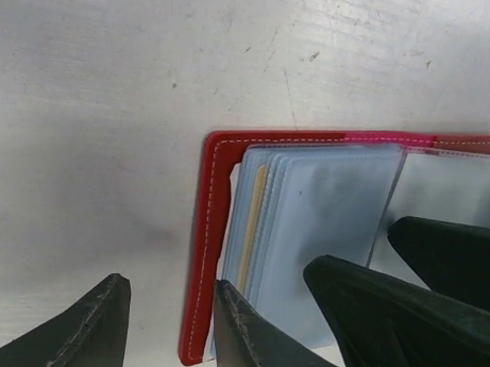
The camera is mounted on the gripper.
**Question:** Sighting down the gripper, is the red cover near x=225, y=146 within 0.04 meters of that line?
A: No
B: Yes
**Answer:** B: Yes

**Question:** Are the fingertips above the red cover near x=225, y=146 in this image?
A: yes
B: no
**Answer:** B: no

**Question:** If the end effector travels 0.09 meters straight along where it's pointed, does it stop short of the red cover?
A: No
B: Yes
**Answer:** A: No

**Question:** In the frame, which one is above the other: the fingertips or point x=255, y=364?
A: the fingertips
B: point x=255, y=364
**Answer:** A: the fingertips

